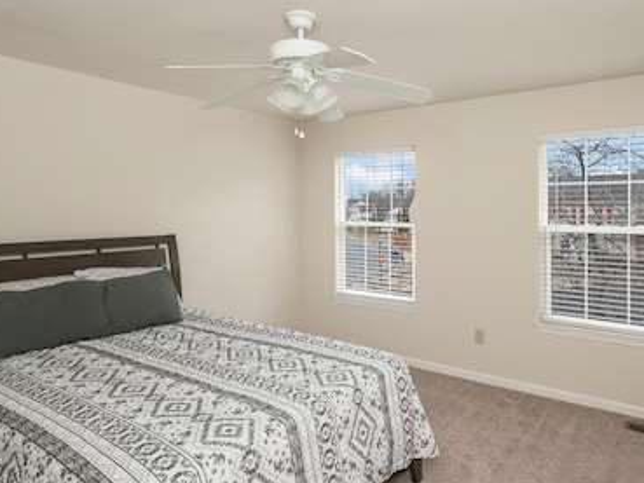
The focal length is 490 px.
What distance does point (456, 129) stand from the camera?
411cm

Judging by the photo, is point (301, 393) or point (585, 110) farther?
point (585, 110)

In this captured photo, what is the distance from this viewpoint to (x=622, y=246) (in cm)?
339

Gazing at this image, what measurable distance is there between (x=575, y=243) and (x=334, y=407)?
2468mm

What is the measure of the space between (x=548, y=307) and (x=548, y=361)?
42cm

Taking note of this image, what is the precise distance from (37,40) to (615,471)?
4.00m

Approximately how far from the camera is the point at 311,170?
512 cm

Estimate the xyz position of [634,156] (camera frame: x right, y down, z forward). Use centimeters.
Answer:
(220, -60, 332)

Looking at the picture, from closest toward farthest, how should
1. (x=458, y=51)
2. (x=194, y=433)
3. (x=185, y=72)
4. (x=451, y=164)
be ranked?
(x=194, y=433) < (x=458, y=51) < (x=185, y=72) < (x=451, y=164)

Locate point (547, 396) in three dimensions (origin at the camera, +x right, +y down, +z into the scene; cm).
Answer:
(175, 120, 369)

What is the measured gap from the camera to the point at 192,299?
4.29 meters

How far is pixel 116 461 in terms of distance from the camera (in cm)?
161

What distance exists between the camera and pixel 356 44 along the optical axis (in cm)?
274

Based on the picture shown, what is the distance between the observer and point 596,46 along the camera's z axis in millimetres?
2711

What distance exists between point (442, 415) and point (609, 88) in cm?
259

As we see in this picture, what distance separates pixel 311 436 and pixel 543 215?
266cm

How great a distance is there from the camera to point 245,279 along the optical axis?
4703 mm

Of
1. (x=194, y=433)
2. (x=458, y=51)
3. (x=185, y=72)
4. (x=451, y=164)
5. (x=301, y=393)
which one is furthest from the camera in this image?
(x=451, y=164)

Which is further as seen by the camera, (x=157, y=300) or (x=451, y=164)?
(x=451, y=164)

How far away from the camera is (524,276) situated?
377 cm

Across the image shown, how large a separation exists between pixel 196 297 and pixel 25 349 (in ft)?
5.49

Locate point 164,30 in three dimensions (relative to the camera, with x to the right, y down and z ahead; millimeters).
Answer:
(-812, -1105, 2632)

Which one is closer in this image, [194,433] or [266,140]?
[194,433]
